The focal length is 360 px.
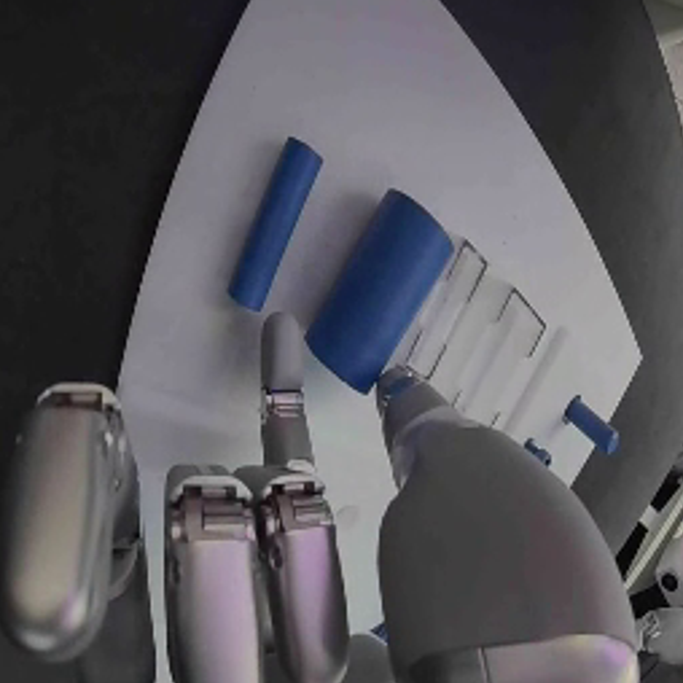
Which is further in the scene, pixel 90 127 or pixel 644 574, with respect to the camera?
pixel 644 574

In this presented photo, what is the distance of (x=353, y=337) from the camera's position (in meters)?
0.135

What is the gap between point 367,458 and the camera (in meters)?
0.192

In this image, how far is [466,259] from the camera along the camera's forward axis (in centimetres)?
16.3

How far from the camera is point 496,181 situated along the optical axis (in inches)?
6.61

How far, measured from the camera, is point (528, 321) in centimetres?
17.9

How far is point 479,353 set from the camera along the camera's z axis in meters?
0.175

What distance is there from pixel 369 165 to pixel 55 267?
0.128m

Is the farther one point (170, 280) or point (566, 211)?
point (566, 211)

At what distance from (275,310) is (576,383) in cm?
22.7

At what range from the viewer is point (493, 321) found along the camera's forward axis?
0.563 ft

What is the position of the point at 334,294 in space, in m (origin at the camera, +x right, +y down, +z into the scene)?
(-0.003, -0.015, 0.142)

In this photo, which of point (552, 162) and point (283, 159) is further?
point (552, 162)

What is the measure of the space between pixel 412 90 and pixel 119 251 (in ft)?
0.416

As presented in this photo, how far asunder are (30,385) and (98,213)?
67 mm

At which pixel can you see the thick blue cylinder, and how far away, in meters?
[377,291], 0.133 meters

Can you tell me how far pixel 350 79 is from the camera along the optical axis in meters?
0.131

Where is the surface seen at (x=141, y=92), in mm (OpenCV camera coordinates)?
(-71, -74, 111)
